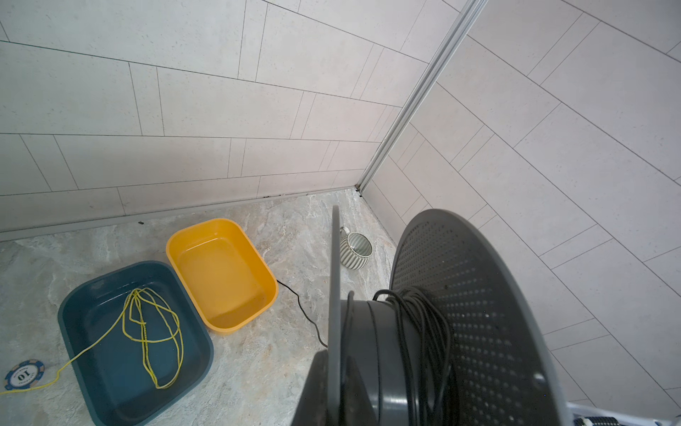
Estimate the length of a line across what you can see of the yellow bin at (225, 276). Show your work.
Physical span ≈ 24.3 cm
Edge pixels: (194, 225), (251, 319)
Span in the image = √((251 - 194)² + (319 - 225)²) = 110 px
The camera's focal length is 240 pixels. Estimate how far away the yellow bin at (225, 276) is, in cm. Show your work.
Depth = focal length × physical span / span in the image = 240 × 24.3 / 110 = 53.0 cm
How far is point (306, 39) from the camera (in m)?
0.496
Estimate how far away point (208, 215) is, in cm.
65.4
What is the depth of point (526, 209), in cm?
62.8
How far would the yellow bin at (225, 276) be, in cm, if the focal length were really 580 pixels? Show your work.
Depth = focal length × physical span / span in the image = 580 × 24.3 / 110 = 128.1 cm
